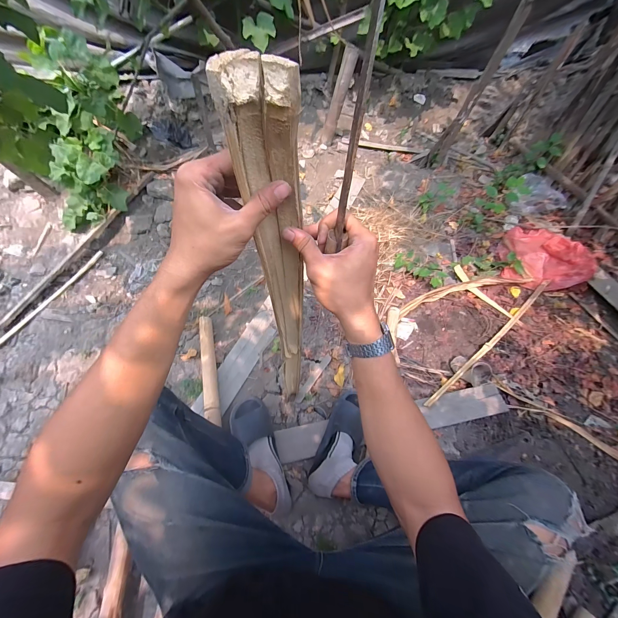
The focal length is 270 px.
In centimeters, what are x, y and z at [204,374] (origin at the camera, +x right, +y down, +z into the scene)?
(-35.1, 22.0, 90.5)

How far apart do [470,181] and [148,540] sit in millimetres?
1934

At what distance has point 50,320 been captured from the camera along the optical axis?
3.393 ft

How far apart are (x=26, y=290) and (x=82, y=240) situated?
28.9 centimetres

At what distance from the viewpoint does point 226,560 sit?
41.4 cm

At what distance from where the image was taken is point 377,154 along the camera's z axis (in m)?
1.575

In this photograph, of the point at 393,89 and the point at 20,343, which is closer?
the point at 20,343

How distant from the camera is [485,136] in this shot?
1.631m

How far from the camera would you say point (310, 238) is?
0.995 feet

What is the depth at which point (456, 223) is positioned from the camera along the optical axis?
54.30 inches

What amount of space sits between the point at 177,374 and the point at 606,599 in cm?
128.5

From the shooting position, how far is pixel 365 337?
29.7cm

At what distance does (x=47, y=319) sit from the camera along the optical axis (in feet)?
3.376

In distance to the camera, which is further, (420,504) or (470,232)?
(470,232)

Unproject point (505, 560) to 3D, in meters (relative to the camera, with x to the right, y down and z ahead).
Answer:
(0.304, 0.388, 0.417)

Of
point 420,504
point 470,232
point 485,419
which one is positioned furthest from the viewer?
point 470,232

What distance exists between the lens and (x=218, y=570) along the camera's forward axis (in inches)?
16.09

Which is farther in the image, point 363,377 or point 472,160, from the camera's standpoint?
point 472,160

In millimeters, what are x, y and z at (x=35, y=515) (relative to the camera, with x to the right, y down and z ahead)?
(-216, 164, 214)

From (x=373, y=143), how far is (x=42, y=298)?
5.960ft

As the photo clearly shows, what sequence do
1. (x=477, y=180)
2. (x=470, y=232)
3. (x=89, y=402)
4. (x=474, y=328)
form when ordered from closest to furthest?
(x=89, y=402) < (x=474, y=328) < (x=470, y=232) < (x=477, y=180)

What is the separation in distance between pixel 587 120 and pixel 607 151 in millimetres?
186

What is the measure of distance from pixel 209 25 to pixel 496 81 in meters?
1.672
